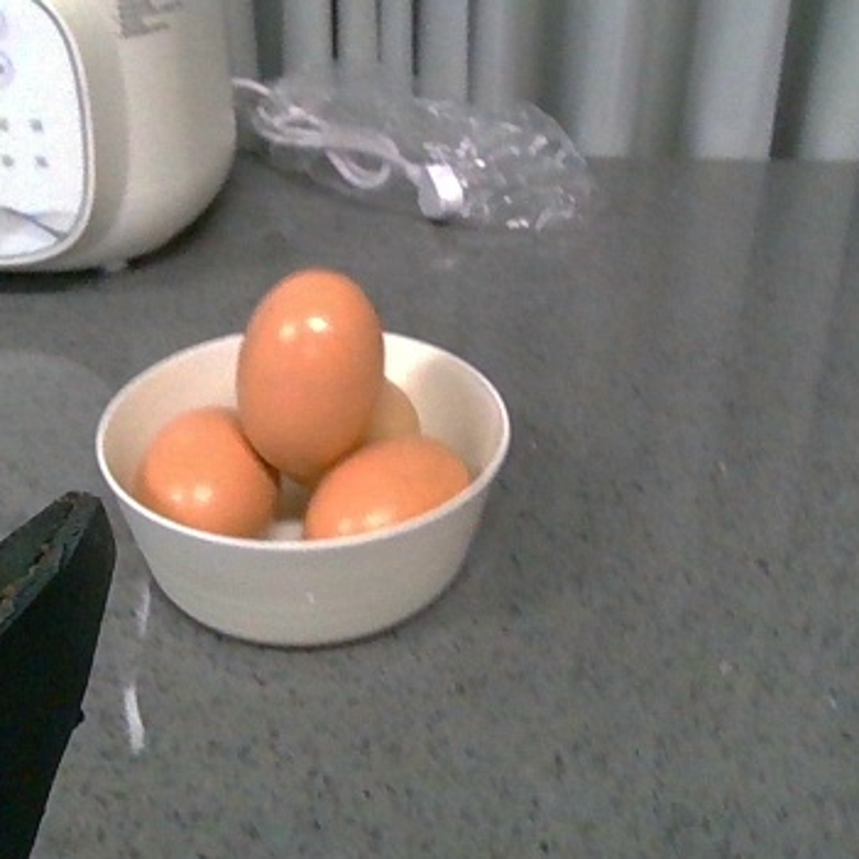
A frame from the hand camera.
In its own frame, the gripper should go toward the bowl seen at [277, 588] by 4.3 centimeters left and 11.5 centimeters down.
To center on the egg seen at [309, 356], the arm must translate left.
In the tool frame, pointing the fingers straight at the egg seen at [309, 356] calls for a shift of 3.7 centimeters left and 7.8 centimeters down.
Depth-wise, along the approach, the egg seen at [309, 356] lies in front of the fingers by 15.2 centimeters.
